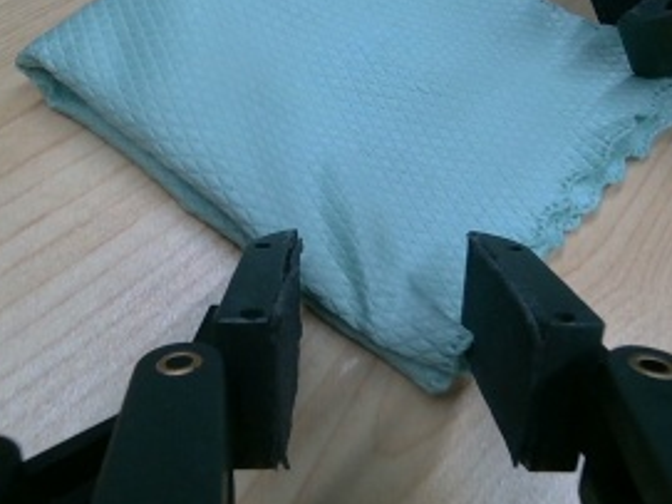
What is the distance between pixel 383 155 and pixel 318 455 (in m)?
0.069

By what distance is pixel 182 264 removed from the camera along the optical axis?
114mm

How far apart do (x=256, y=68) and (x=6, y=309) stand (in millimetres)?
78

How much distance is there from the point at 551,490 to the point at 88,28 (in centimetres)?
14.2

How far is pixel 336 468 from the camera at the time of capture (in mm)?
98

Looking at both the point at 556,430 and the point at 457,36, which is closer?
the point at 556,430

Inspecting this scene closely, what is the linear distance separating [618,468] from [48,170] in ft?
0.404

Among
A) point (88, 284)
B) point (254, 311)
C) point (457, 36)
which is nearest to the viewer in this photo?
point (254, 311)

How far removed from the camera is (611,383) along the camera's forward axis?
0.212 feet

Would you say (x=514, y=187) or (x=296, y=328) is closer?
(x=296, y=328)

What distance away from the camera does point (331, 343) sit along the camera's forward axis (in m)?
0.109

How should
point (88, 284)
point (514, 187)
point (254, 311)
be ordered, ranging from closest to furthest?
point (254, 311)
point (88, 284)
point (514, 187)

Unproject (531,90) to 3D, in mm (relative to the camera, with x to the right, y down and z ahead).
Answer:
(54, -44, 147)

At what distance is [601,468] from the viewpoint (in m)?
0.067

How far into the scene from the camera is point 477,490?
99 millimetres

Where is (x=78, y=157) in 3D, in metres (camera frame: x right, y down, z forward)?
(-0.060, -0.022, 0.124)

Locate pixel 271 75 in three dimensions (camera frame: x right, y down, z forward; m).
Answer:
(-0.016, -0.044, 0.132)

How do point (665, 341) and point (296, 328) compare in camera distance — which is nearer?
point (296, 328)

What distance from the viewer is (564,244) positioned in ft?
0.418

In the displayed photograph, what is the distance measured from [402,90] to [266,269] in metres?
0.078

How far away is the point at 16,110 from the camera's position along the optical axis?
12.8cm

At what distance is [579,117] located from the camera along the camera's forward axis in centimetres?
14.4

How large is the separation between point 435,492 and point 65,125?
0.116 m
